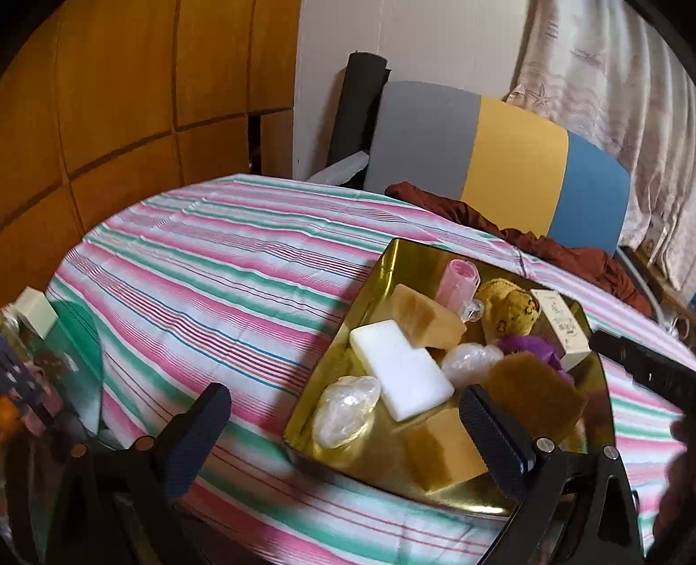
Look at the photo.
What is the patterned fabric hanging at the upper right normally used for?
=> It is a curtain, normally used to cover a window and block light or give privacy.
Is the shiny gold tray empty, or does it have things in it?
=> The tray has a number of things in it.
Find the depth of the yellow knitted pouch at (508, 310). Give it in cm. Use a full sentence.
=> The range from the camera to the yellow knitted pouch at (508, 310) is 23.5cm.
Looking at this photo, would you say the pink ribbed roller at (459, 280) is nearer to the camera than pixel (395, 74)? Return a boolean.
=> True
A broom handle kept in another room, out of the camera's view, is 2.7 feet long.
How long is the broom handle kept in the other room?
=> The broom handle is 2.7 feet long.
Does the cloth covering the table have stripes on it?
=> Yes, it does.
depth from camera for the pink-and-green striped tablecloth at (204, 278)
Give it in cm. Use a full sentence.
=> From the viewpoint of this photo, the pink-and-green striped tablecloth at (204, 278) is 32.9cm away.
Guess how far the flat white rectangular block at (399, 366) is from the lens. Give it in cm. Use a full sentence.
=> The depth of the flat white rectangular block at (399, 366) is 21.7cm.
